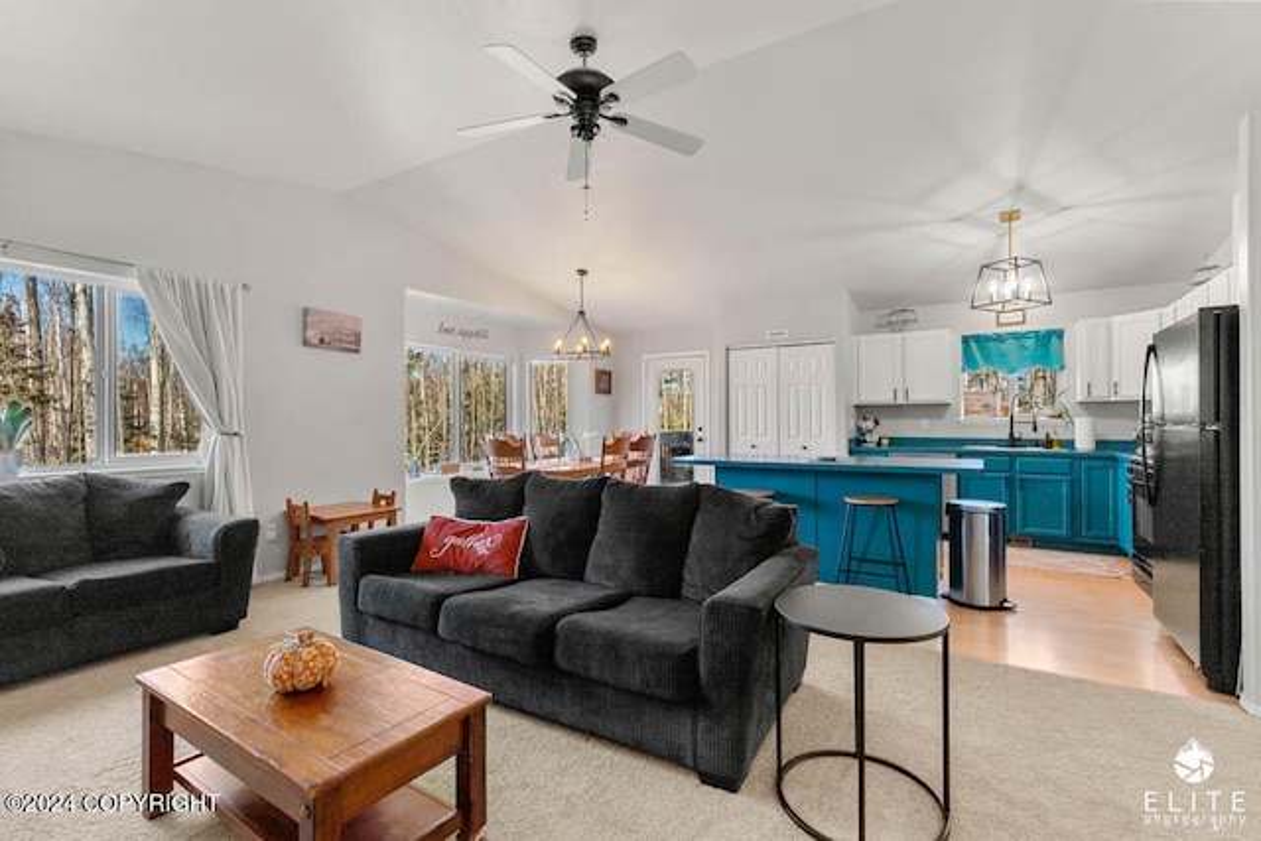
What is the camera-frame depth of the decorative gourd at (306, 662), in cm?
171.4
